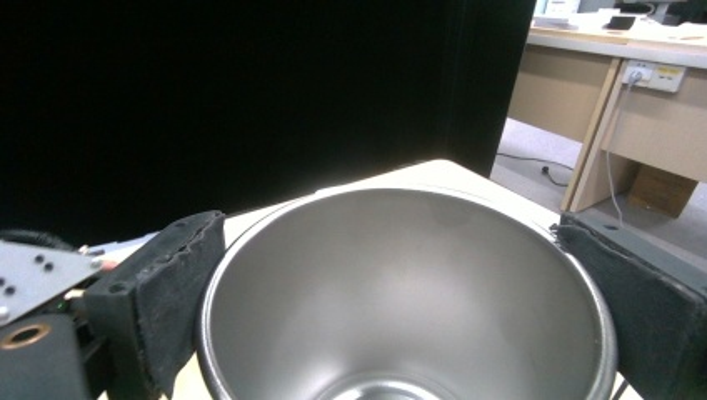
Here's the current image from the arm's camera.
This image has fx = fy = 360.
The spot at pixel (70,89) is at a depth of 2.2 ft.
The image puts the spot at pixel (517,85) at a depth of 5.6 ft.
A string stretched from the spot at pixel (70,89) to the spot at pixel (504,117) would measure 4.3 ft.
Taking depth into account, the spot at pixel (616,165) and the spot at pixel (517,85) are 1.8 ft apart.
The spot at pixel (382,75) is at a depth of 3.7 ft.
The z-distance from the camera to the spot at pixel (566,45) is 4.8 ft.
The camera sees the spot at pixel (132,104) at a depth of 2.5 ft.
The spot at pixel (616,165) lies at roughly 5.2 ft from the camera.
